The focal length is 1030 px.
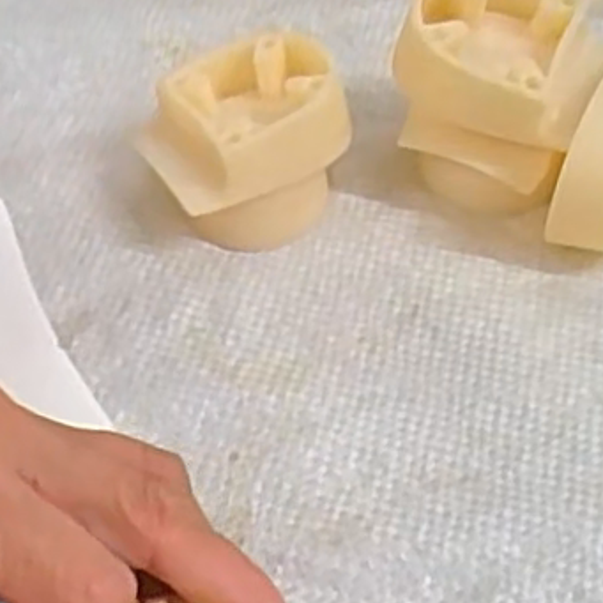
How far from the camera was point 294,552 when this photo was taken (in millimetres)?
252

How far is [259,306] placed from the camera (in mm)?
305

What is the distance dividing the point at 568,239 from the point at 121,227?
13.7 centimetres

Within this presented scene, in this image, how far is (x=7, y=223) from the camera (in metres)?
0.323

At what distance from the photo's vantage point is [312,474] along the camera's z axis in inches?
10.52

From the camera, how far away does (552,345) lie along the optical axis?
296 mm

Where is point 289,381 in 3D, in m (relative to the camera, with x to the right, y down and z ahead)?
(-0.003, 0.022, 0.288)

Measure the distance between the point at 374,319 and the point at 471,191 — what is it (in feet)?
0.193

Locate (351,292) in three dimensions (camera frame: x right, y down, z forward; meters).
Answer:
(0.015, -0.002, 0.311)

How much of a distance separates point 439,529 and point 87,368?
0.106 m

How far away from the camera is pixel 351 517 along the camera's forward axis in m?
0.259

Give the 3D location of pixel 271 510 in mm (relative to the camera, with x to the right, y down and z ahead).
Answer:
(-8, 53, 261)

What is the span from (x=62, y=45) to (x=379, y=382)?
17.6 centimetres

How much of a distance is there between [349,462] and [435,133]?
0.343ft

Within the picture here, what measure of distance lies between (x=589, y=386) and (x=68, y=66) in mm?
210

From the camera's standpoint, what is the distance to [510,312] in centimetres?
30.5

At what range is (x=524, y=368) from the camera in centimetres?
29.0

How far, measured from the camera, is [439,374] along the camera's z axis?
11.41 inches
